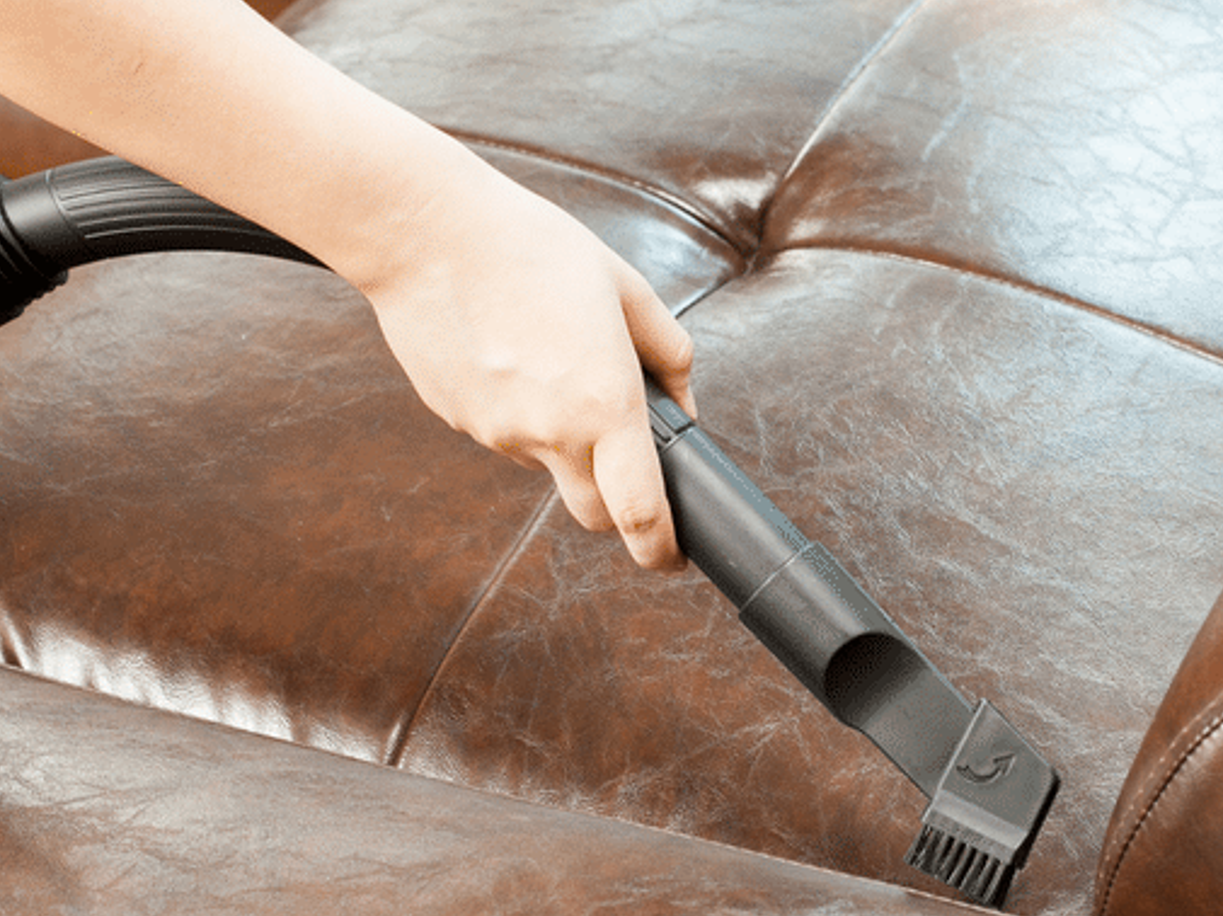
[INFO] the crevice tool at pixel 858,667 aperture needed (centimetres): 3.2
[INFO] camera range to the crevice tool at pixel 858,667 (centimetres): 81.4
